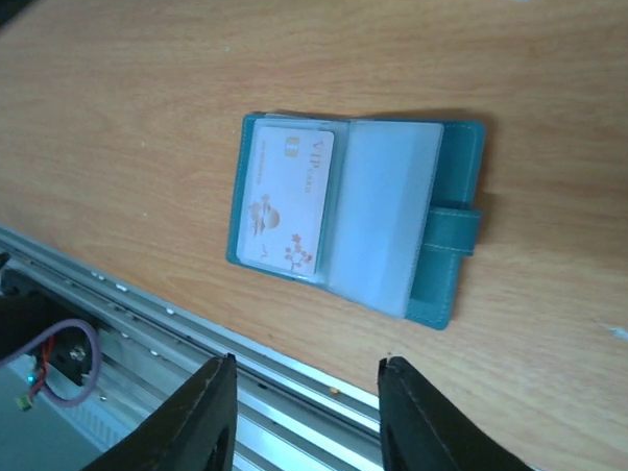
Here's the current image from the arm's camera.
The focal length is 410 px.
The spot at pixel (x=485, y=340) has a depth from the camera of 20.6 centimeters.
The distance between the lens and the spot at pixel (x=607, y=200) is 17.8 centimeters.
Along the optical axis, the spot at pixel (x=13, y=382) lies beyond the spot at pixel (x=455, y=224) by 29.9 centimeters.
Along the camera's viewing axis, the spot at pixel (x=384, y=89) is 23.0 centimeters out.
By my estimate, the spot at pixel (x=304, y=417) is 26.9 centimeters from the camera.
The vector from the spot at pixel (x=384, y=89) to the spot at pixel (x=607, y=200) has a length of 12.2 centimeters.
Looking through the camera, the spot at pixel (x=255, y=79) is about 28.0 centimeters away.
